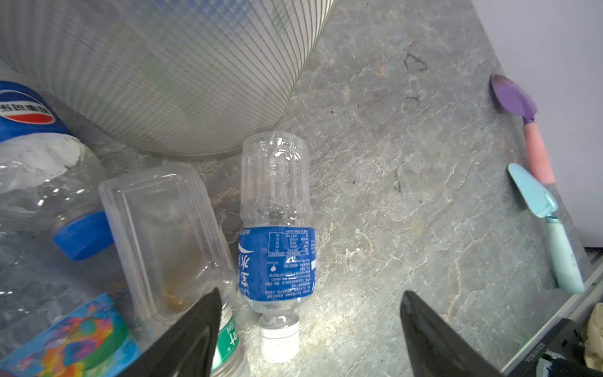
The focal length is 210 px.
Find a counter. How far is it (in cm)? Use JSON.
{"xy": [407, 195], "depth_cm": 27.9}
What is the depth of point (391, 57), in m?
0.326
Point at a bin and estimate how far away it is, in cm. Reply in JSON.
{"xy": [163, 82], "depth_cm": 10.3}
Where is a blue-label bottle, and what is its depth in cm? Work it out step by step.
Position in the image: (277, 261)
Opposite edges: (238, 247), (315, 247)
Apparent span = 315 - 238 = 77 px
Real span ~ 6.0 cm
Depth = focal length * real span / apparent span = 210 * 6.0 / 77 = 16.4 cm
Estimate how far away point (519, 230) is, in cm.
33.3
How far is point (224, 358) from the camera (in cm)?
15.0
